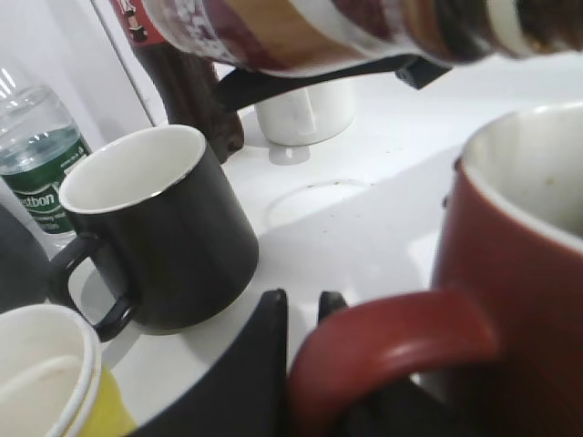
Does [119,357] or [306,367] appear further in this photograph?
[119,357]

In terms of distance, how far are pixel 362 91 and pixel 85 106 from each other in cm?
21.0

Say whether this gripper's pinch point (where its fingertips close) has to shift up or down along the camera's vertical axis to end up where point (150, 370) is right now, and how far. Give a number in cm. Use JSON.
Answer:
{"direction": "down", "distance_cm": 3.8}

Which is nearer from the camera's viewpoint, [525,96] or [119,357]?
[119,357]

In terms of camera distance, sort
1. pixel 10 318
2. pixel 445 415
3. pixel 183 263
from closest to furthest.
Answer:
pixel 445 415 < pixel 10 318 < pixel 183 263

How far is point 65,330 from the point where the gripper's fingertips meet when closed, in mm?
80

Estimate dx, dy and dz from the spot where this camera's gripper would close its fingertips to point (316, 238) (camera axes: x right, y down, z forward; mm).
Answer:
(10, -17, 117)

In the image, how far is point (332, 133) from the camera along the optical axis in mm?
306

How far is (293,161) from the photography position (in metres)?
0.298

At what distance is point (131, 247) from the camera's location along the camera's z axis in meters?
0.185

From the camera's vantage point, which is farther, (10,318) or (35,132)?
(35,132)

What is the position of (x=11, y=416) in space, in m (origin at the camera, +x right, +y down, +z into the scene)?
(-0.092, 0.070, 0.147)

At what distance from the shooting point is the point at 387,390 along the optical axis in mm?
72

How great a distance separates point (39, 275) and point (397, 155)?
0.216 metres

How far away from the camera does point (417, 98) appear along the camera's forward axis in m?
0.326

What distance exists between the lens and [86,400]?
118 mm

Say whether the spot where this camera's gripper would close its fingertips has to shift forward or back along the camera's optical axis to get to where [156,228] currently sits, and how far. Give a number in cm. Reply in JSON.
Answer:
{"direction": "forward", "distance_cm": 6.3}

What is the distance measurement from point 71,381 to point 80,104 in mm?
238

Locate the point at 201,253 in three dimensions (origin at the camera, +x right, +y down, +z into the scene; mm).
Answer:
(-40, 22, 197)

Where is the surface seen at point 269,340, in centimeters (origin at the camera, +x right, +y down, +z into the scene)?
(-0.4, 2.7, 9.0)

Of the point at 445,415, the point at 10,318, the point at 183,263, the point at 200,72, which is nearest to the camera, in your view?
the point at 445,415

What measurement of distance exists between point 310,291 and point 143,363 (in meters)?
0.081

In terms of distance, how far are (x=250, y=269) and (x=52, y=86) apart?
0.677 feet

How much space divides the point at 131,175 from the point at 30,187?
60 mm

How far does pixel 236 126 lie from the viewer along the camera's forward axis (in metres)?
0.314

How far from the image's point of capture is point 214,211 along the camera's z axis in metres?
0.200

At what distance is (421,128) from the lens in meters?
0.294
